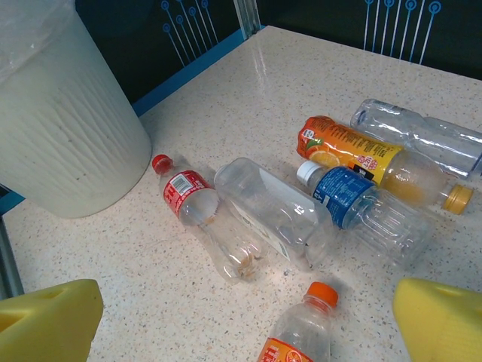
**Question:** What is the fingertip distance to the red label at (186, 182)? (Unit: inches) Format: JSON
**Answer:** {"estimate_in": 11.9}

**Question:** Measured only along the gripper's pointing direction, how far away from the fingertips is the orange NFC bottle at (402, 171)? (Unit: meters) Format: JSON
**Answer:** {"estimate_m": 0.231}

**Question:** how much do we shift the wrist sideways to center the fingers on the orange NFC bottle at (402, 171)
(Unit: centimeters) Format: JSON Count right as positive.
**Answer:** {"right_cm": 17.6}

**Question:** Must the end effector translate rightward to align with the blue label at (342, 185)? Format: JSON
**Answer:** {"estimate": true}

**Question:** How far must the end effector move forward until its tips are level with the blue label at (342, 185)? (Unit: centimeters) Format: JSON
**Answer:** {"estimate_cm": 22.1}

